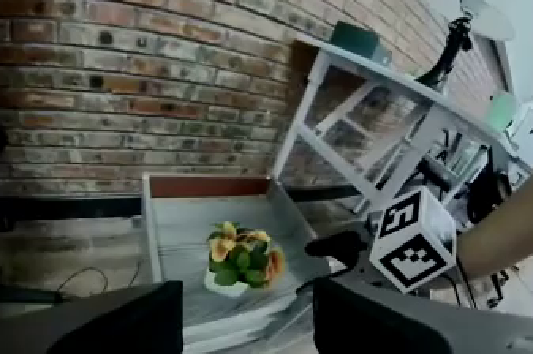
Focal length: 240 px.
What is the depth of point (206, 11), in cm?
56.6
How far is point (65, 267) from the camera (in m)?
0.594
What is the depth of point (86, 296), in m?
0.560
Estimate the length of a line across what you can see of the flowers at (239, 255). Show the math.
Real size ~ 10.5 cm
Endpoints: (207, 255), (283, 255)
Apparent size = 283 - 207 = 76 px
